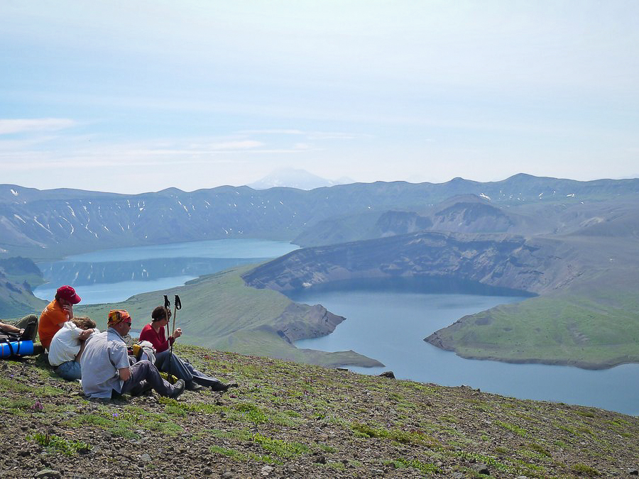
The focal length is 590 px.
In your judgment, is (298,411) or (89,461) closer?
(89,461)

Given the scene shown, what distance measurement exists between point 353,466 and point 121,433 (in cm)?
517

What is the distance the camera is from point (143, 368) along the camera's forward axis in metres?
15.6

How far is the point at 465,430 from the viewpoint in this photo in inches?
779

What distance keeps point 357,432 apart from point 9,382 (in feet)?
29.8

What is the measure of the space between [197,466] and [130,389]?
4.26m

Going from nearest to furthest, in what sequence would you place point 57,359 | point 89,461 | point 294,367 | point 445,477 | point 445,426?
point 89,461, point 445,477, point 57,359, point 445,426, point 294,367

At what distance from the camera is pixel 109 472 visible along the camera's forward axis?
11.1m

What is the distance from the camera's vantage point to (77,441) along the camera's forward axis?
12.1 m

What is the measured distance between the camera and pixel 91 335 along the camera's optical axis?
15869 millimetres

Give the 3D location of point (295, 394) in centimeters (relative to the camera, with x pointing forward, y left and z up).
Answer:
(2071, 84, -543)

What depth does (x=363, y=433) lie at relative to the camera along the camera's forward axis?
16303mm

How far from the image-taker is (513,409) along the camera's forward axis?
26504 millimetres

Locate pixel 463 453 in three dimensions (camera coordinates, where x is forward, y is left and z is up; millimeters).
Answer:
(16226, -3982, -5936)

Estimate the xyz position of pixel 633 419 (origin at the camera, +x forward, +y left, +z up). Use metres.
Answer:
(34.78, -18.87, -10.84)

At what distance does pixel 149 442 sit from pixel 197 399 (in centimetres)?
399

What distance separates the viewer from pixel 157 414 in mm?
14524

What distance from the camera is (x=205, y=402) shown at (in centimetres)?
1653

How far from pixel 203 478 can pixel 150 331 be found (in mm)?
6285

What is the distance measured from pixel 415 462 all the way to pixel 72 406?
27.1 feet

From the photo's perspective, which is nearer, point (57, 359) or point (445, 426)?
point (57, 359)

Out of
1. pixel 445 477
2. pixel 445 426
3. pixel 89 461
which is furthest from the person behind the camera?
pixel 445 426
